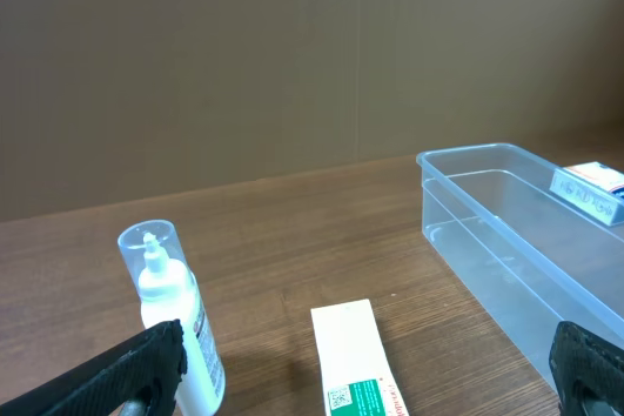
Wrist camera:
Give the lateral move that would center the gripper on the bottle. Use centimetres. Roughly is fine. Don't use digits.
Twelve centimetres to the left.
